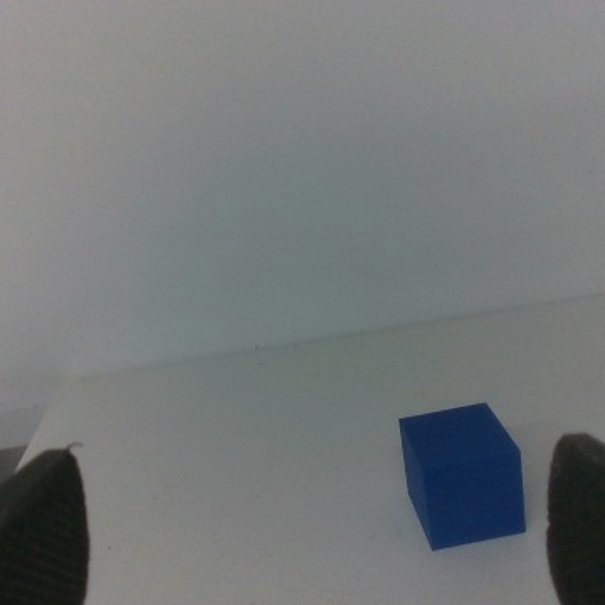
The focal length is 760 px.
Input: Is the blue cube less than 20 inches from where the fingers end? Yes or no?
Output: Yes
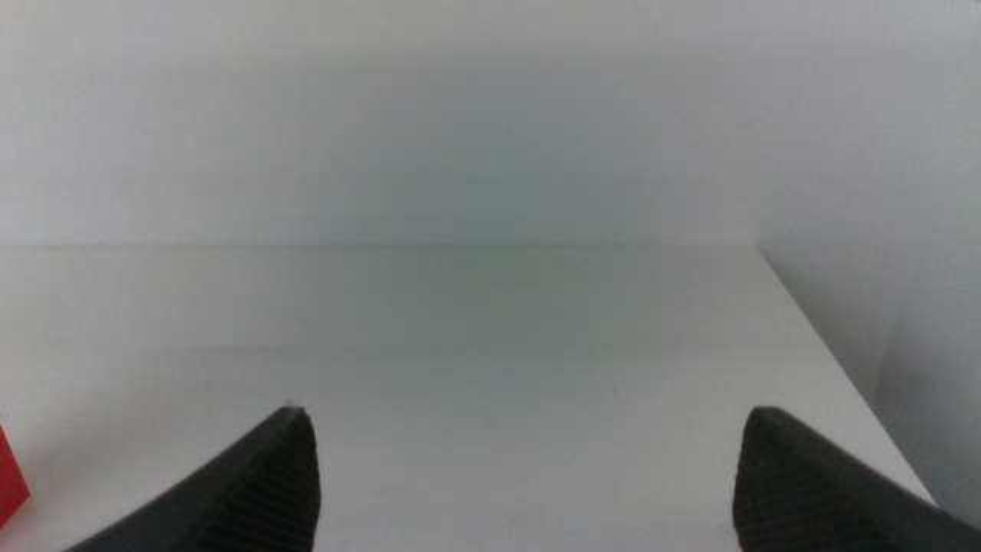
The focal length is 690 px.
Input: Is the red cube at <11, 471> less than 20 inches from where the fingers end? Yes or no?
Output: Yes
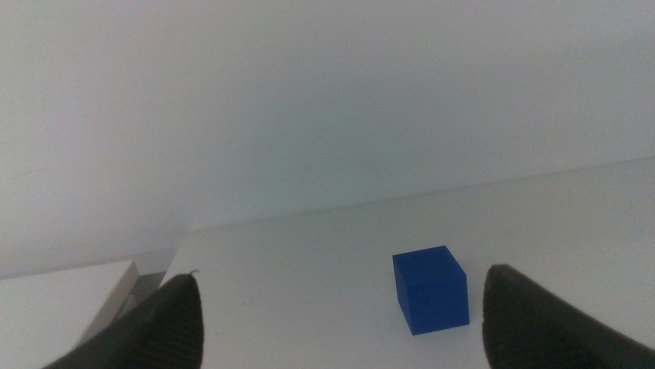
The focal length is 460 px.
Input: Is the blue cube less than 26 inches from where the fingers end? Yes or no?
Output: Yes
